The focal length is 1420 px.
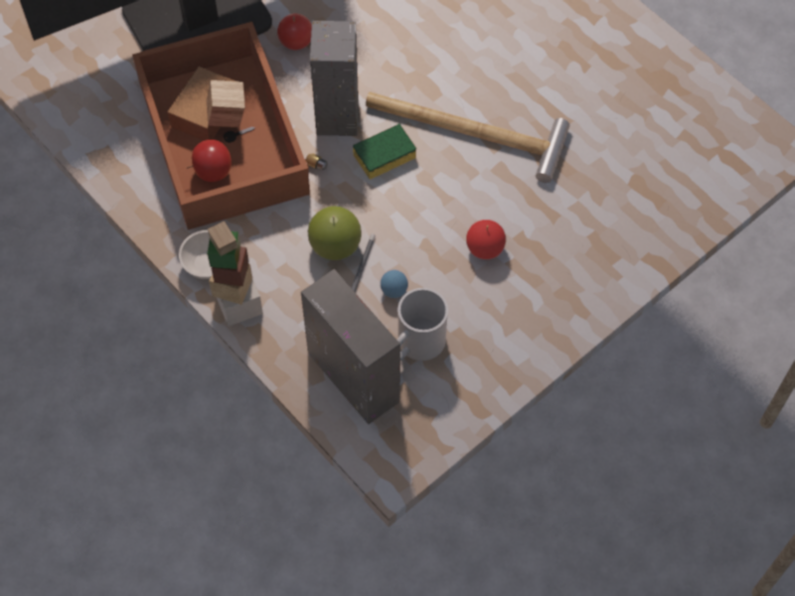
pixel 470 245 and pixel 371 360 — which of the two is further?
pixel 470 245

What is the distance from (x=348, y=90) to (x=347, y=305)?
41.6 cm

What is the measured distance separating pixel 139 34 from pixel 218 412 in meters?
0.977

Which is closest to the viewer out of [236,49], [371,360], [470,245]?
[371,360]

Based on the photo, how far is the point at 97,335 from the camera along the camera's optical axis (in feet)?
10.337

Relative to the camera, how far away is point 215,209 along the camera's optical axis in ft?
7.140

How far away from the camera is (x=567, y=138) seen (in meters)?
2.285

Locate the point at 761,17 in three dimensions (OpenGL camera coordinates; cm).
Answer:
(91.9, 70.8, -358.4)

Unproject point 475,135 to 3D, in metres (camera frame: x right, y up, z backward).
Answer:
(0.125, 0.260, -2.271)

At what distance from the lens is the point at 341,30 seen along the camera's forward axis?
2143 millimetres

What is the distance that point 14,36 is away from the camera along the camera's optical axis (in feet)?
7.809

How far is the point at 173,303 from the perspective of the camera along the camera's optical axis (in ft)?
10.464

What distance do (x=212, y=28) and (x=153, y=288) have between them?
0.966m

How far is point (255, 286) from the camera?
2.091 meters

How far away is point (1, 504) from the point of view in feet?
9.719

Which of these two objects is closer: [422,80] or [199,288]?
[199,288]

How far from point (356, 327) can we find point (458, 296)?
0.933 feet
